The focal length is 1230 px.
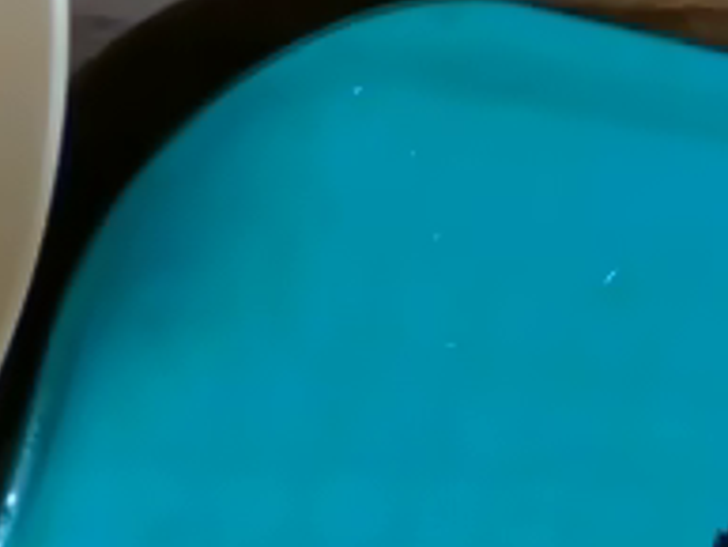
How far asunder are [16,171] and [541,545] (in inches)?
5.06

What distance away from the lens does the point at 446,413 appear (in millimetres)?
196

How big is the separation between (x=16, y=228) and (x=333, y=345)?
0.07 m

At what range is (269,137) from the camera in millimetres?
158

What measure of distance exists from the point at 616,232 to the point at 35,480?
0.307 ft

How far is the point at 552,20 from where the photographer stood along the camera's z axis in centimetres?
16.1

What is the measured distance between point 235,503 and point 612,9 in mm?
89

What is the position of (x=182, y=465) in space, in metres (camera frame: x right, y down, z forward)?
(-0.026, 0.027, 0.176)

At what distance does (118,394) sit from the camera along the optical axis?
0.17 m

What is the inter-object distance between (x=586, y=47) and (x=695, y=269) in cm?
5.4

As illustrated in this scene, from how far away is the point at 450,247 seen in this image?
18.1 cm

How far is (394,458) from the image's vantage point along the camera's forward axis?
0.638 ft

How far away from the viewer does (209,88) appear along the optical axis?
0.15 m

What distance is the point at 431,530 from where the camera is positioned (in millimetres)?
205

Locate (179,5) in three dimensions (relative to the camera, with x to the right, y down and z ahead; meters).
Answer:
(-0.023, -0.033, 0.147)

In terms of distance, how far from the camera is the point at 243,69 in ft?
0.51

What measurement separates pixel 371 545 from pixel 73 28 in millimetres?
98

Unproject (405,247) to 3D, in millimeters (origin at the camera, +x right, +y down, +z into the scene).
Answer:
(5, -4, 178)
